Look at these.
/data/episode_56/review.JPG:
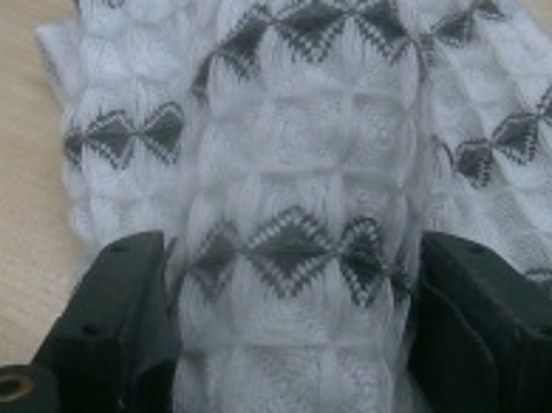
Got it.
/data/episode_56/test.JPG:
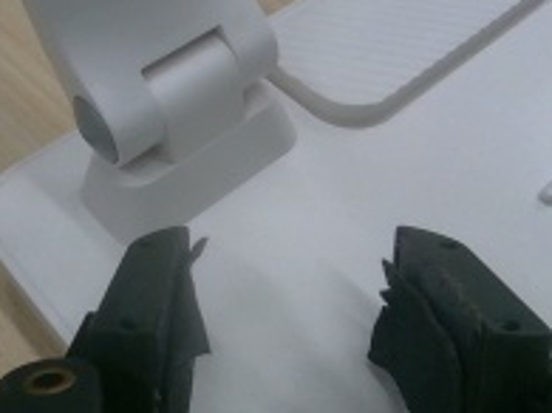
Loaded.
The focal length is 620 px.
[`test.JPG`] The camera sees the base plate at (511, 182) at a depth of 13.4 cm.
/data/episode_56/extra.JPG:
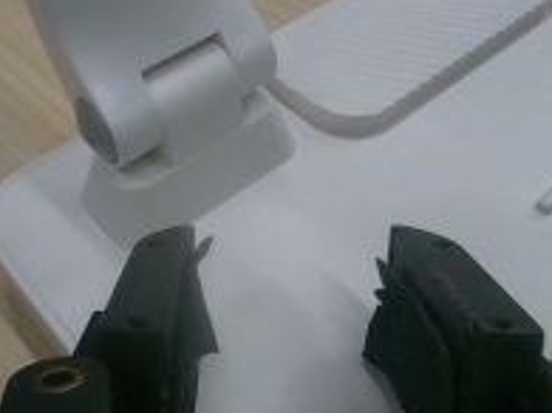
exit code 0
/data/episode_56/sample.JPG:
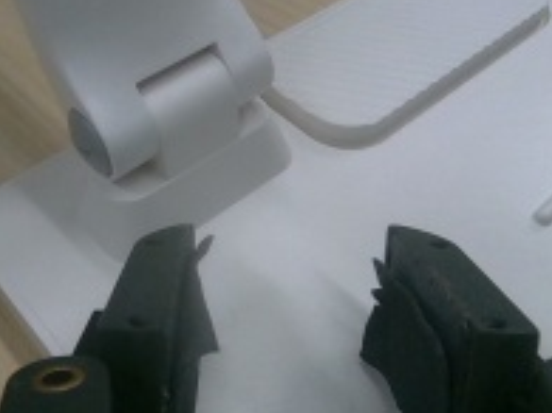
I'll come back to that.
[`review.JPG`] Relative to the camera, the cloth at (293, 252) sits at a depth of 8.3 cm.
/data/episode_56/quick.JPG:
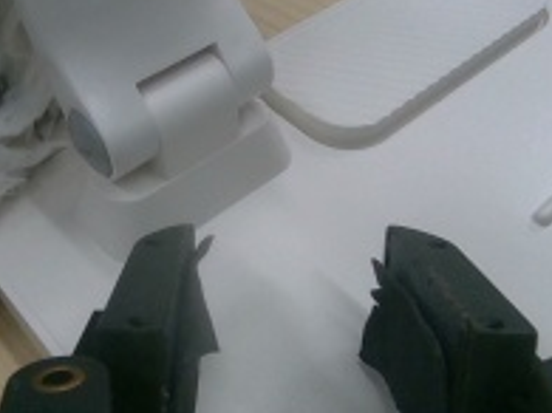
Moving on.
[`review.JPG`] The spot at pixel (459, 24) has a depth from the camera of 15.8 cm.
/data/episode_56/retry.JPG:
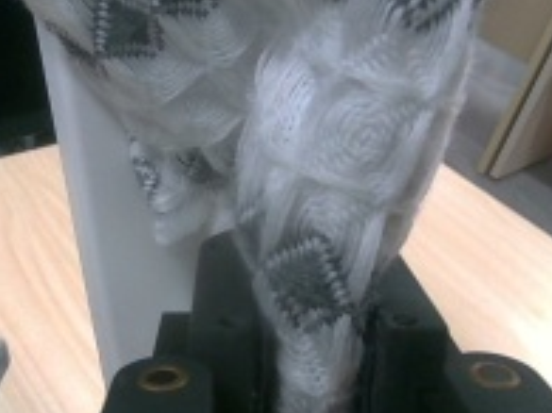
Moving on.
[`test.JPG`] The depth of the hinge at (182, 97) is 11.1 cm.
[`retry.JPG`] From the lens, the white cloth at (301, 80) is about 7.1 cm away.
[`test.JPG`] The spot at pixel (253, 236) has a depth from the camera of 12.3 cm.
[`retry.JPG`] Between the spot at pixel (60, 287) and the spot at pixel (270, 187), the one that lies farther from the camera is the spot at pixel (60, 287).
